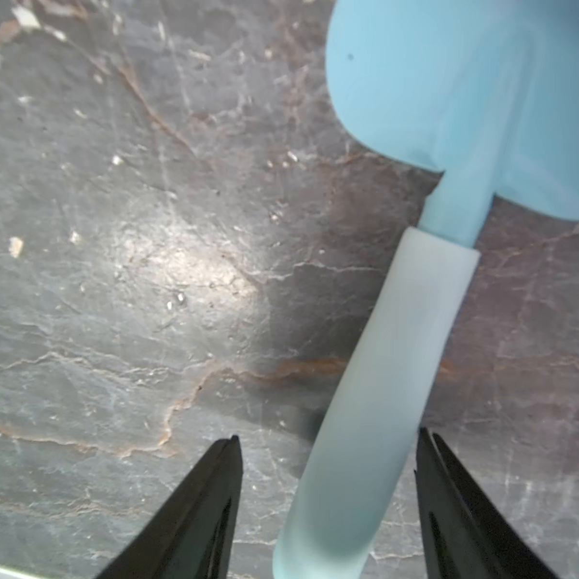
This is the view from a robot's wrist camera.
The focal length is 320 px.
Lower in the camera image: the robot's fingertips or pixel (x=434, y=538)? pixel (x=434, y=538)
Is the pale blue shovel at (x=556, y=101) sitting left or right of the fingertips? right
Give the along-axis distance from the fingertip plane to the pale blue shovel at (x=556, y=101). roughly 1.5 cm
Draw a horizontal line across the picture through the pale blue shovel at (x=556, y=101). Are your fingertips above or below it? below
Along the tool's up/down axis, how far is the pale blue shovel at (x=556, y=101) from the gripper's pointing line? up 8.9 cm
